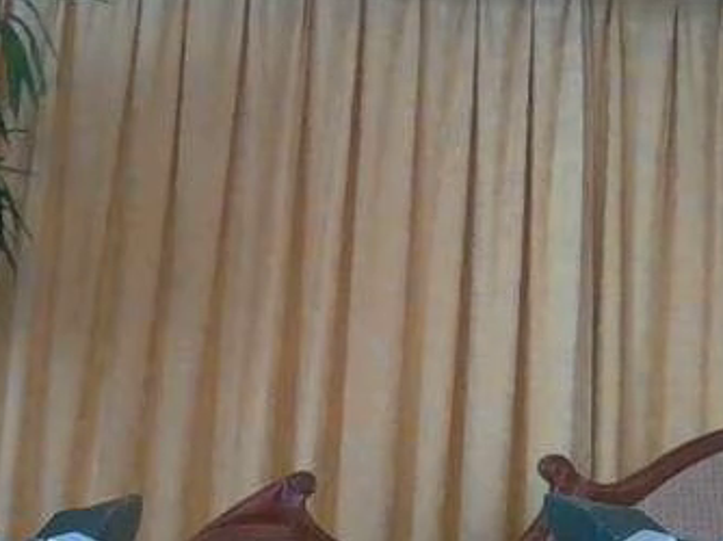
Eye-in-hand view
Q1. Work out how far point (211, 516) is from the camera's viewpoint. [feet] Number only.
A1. 7.5

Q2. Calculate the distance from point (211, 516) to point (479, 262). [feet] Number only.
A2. 3.4

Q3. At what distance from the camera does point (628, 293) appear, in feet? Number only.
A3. 8.2

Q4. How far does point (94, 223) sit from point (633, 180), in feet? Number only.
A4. 5.1

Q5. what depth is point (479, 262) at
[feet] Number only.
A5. 8.0

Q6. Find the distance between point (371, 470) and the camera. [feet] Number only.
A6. 7.7

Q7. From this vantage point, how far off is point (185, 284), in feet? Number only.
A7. 7.9

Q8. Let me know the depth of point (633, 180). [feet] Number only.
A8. 8.4

